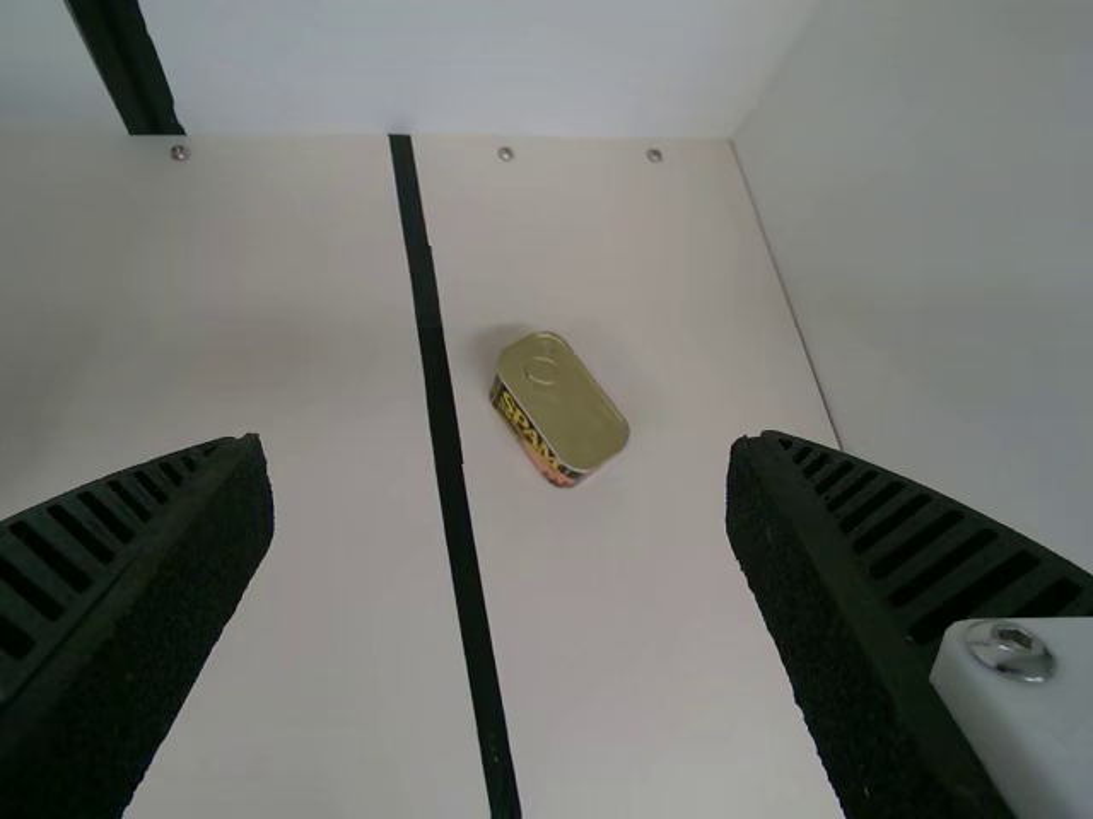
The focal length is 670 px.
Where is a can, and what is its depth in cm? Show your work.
Location: (567, 425)
Edges: (508, 347), (598, 467)
Size in pixels = √((598 − 508)² + (467 − 347)²) = 150 px
Real size ≈ 10.1 cm
Depth = focal length × real size / size in pixels = 670 × 10.1 / 150 = 45.1 cm
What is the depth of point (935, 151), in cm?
43.5
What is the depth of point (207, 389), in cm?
44.4
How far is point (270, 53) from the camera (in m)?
0.47
